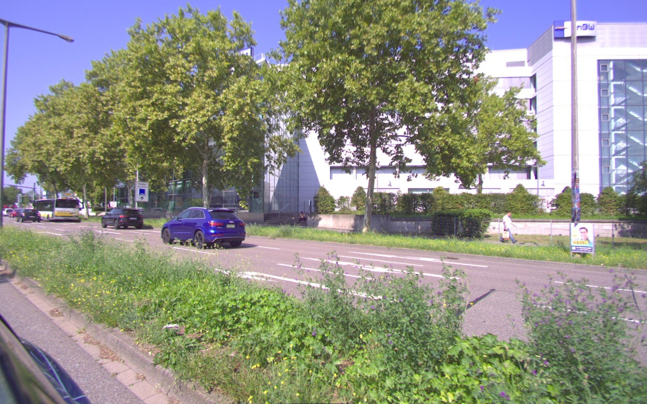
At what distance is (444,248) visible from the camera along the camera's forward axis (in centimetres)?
1239

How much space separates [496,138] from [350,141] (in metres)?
16.0

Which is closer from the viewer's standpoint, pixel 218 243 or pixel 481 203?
pixel 218 243

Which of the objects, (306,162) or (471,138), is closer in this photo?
(471,138)

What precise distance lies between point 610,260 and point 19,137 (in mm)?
70465

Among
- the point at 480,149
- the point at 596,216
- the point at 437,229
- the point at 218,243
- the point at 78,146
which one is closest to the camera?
the point at 218,243

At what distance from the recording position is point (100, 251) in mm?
7193

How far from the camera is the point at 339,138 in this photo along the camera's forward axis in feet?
66.9

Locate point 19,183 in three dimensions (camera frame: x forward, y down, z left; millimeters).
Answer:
(55122, -2697, 49080)

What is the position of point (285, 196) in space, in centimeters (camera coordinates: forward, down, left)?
(4803, -60, 466)

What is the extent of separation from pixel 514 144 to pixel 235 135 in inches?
983

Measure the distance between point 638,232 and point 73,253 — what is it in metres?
33.3

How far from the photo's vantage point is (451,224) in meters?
22.9

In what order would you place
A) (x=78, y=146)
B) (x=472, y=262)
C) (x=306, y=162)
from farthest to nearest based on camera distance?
1. (x=306, y=162)
2. (x=78, y=146)
3. (x=472, y=262)

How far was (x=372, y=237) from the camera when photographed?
1471 cm

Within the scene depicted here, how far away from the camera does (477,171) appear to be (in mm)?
15092

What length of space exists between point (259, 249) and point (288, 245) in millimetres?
2034

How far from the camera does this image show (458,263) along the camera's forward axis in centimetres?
1014

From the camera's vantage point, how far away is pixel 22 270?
6693 mm

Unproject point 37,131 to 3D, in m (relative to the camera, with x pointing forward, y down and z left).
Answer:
(42.02, -8.49, 35.09)

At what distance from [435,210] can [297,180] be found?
35.4m

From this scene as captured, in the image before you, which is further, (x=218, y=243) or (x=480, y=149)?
(x=480, y=149)

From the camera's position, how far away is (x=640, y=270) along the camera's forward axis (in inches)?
349
